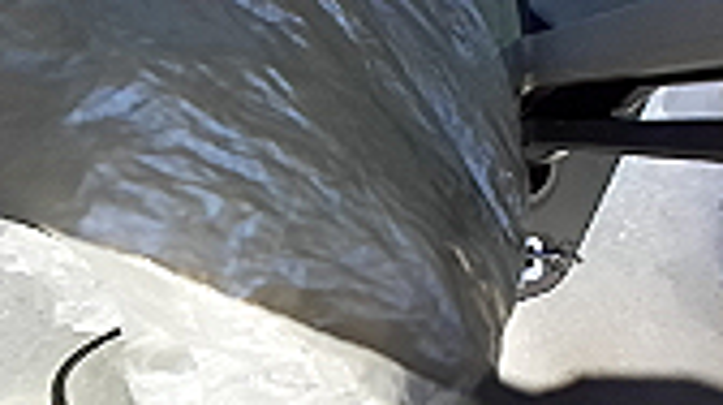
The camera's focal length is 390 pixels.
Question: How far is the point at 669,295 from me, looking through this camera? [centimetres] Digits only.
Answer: 118.8

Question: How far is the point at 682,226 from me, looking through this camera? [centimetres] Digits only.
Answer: 115.9

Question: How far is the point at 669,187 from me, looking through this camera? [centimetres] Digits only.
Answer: 112.1

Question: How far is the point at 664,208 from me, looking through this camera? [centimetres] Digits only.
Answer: 112.7

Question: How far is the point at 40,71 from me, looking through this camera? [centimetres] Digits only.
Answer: 10.0

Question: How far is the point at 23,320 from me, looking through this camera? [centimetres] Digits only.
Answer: 58.5

